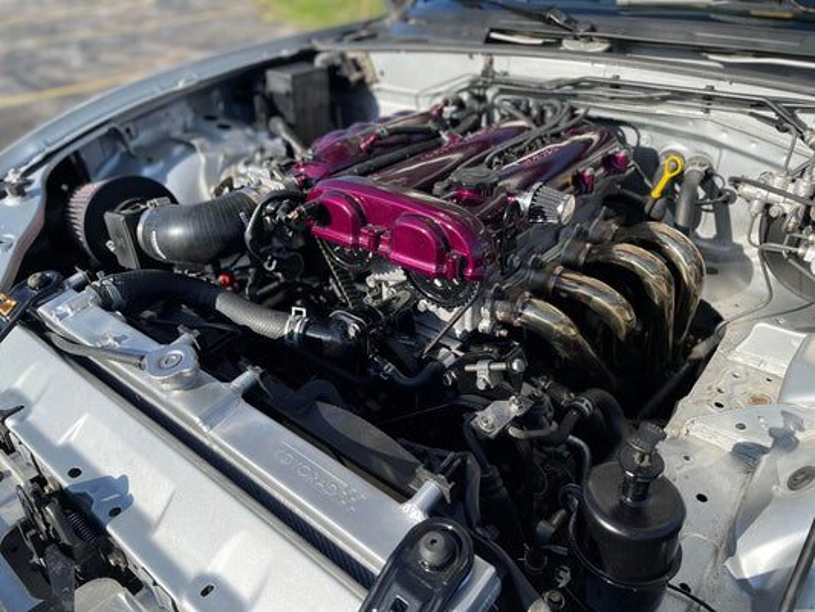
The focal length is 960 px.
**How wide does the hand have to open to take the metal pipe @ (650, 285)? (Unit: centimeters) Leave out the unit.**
4.2

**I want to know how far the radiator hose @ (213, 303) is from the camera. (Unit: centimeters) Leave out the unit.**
118.8

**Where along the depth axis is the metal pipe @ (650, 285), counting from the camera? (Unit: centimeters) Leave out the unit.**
127.4

